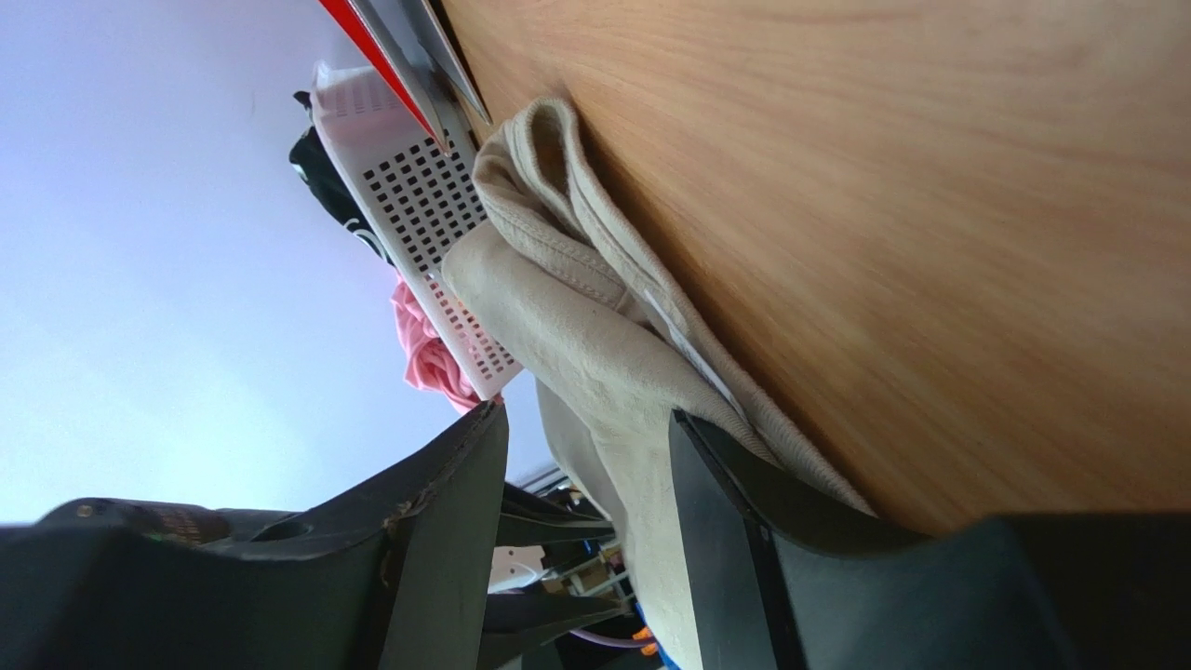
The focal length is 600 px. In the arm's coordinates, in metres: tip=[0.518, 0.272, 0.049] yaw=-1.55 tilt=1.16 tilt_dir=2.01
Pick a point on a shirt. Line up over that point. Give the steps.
Shirt: pixel (560, 280)
Where the gripper would land: (616, 387)
Gap right in the picture ≈ -0.039 m
Gap up in the picture ≈ -0.017 m (measured in the arm's xy plane; from this camera angle, the point appears above the landing spot)
Picture right, in the arm's axes = (cos(yaw), sin(yaw)) = (cos(-1.55), sin(-1.55)) = (0.021, -1.000)
Picture up, in the arm's axes = (-sin(yaw), cos(yaw)) = (1.000, 0.021)
Move = gap right × picture right + gap up × picture up = -0.039 × (0.021, -1.000) + (-0.017) × (1.000, 0.021) = (-0.018, 0.039) m
Goal = tip + move = (0.518, 0.272) + (-0.018, 0.039) = (0.500, 0.311) m
Length of the move = √((-0.018)² + 0.039²) = 0.043 m
Lined up to begin with (within 0.02 m)? 0.043 ≥ 0.02, so no
